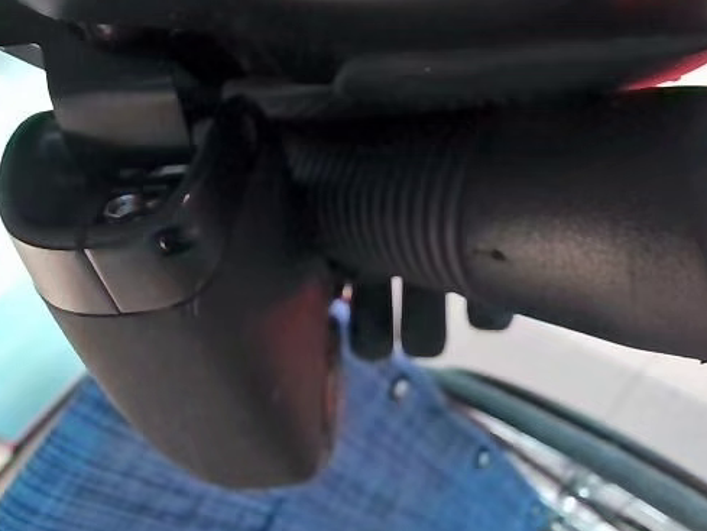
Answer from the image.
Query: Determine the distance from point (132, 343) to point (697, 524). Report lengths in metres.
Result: about 0.231 m
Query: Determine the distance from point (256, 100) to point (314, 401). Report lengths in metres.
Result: about 0.052 m
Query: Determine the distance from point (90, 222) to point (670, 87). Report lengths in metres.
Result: about 0.072 m
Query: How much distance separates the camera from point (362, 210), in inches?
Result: about 2.6 in
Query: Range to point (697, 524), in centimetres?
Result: about 17.5 cm
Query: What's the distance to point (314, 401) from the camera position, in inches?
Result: about 3.2 in
